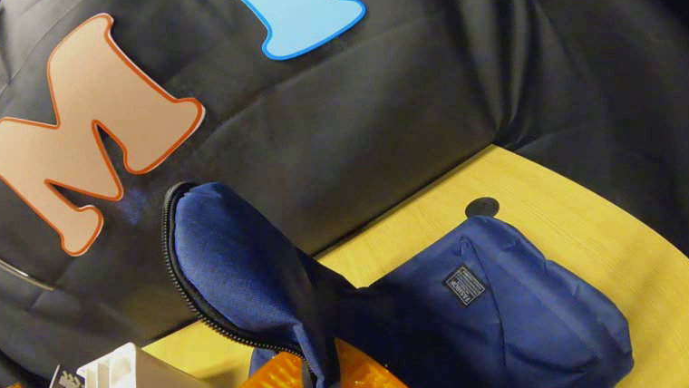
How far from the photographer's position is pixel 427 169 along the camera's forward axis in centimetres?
46.0

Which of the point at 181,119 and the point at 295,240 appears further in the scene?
the point at 295,240

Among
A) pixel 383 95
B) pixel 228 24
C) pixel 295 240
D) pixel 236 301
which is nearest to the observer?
pixel 236 301

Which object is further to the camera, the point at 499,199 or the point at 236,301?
the point at 499,199

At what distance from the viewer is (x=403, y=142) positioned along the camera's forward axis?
0.42 metres

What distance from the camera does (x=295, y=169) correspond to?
1.276 ft

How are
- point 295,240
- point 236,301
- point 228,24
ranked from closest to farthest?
point 236,301
point 228,24
point 295,240

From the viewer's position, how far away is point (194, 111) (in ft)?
1.00

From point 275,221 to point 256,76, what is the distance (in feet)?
0.78

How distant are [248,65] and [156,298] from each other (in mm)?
493

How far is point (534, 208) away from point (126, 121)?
0.54m

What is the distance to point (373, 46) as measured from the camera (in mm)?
326

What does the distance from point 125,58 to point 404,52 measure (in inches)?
14.07

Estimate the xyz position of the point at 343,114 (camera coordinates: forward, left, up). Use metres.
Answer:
(0.367, 0.001, 0.119)

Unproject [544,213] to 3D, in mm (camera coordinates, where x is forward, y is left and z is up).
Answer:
(312, -264, -21)

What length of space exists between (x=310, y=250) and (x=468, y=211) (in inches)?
10.48

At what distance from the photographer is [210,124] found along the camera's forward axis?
0.32 meters

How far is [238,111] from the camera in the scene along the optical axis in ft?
1.07

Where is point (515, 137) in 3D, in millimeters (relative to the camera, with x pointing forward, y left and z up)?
(447, -309, 123)

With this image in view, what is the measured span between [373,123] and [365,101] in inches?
1.45

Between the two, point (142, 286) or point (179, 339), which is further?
point (179, 339)

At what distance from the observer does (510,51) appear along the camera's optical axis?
0.34m

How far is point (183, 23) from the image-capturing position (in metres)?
0.25
